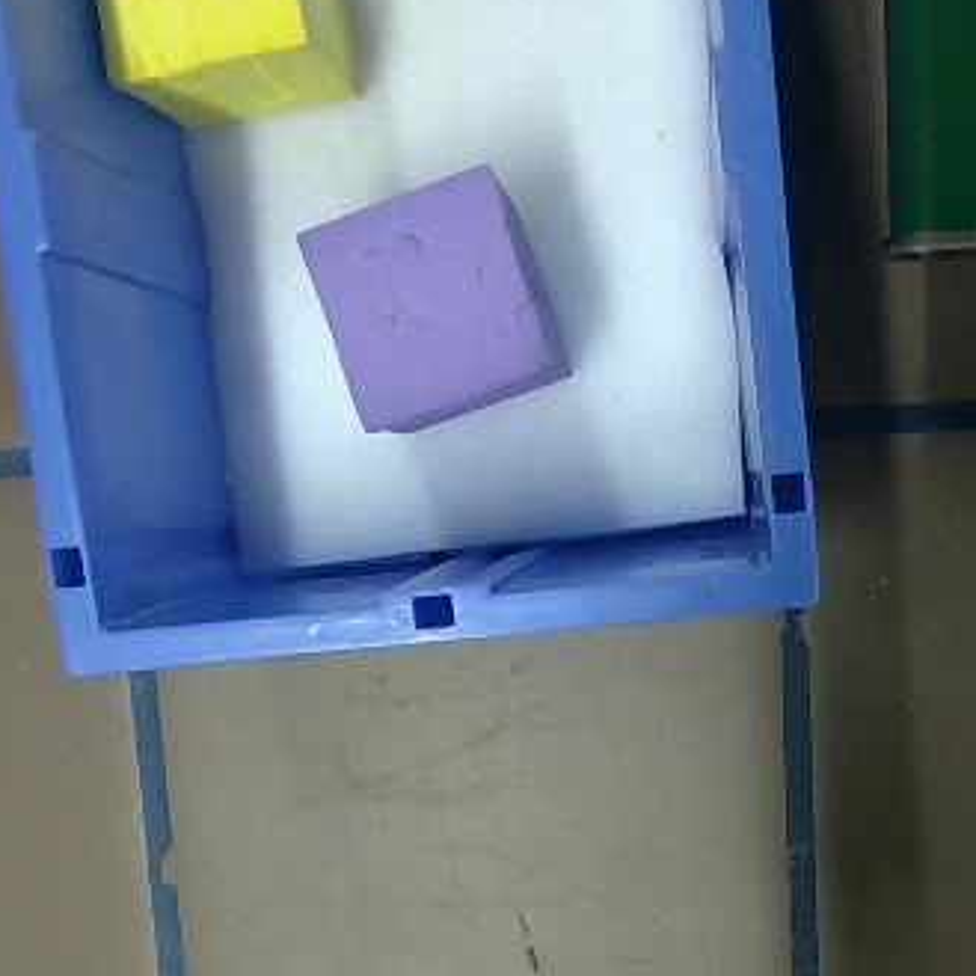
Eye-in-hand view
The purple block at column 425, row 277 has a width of 6 cm.
